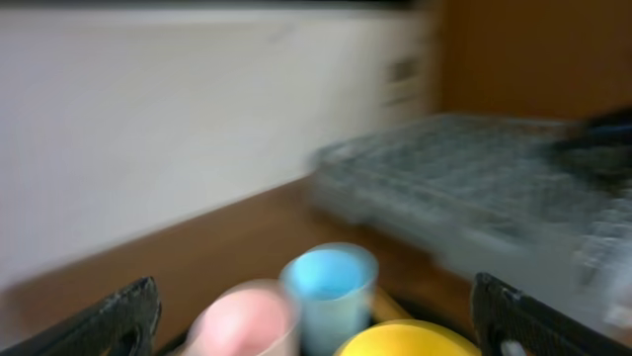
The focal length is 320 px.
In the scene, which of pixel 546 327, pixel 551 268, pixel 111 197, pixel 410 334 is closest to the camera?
pixel 546 327

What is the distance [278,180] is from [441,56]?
676 millimetres

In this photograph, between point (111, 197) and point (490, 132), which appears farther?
point (490, 132)

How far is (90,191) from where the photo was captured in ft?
1.76

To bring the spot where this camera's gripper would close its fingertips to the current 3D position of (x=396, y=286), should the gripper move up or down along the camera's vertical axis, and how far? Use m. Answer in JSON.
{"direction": "down", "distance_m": 0.101}

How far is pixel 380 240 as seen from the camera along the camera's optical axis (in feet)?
1.65

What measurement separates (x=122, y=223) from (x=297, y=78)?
0.47m

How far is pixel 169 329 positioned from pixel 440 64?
3.388 feet

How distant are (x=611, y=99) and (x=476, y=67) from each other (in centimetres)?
33.7

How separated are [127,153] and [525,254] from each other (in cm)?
61.2

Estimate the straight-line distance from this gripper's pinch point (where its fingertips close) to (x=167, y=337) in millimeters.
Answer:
338

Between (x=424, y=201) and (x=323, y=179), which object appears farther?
(x=323, y=179)

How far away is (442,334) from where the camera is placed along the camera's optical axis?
0.27m

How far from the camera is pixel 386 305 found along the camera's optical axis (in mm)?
367

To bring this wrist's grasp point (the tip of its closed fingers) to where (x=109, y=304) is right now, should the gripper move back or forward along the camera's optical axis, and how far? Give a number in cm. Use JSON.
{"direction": "back", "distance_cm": 2.1}

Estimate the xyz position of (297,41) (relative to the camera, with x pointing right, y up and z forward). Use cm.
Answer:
(-4.4, 30.9, 71.7)

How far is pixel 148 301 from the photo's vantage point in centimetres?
8.9

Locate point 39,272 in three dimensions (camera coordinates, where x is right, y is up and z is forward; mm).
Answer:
(-430, -144, 490)

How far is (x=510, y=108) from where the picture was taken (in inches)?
35.07

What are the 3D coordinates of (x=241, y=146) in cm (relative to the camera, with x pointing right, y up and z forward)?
(-16.4, 6.9, 69.2)

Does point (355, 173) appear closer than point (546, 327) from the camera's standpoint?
No

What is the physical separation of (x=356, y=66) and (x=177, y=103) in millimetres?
472

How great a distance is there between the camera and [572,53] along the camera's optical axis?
2.404 feet

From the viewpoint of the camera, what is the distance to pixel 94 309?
0.07m

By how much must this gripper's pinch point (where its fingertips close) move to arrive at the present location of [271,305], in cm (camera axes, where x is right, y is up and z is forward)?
(-3.9, -7.5, 18.1)

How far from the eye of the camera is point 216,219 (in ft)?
2.04

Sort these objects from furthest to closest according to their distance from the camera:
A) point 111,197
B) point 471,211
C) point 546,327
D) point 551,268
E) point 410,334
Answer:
1. point 111,197
2. point 471,211
3. point 551,268
4. point 410,334
5. point 546,327
